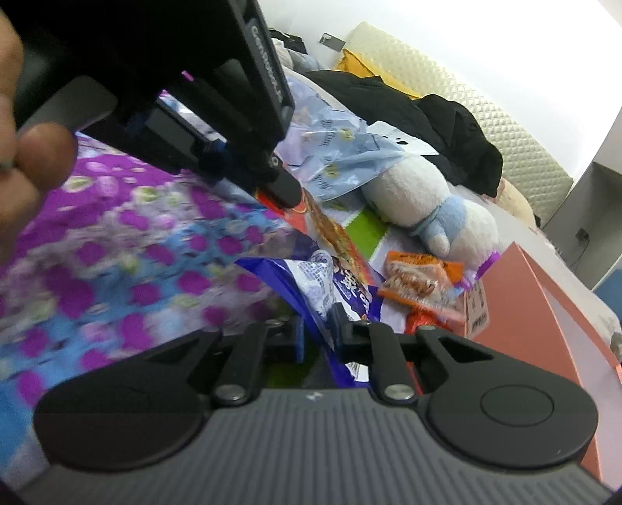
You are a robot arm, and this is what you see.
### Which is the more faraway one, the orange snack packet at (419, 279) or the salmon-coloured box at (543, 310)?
The orange snack packet

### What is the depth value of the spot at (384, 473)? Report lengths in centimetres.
Approx. 3.4 centimetres

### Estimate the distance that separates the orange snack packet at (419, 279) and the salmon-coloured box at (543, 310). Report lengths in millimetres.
Approx. 129 millimetres

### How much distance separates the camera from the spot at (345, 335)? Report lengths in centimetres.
Approx. 10.0 centimetres

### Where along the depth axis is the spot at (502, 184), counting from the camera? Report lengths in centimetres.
Approx. 95.2 centimetres

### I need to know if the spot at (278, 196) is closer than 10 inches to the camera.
Yes

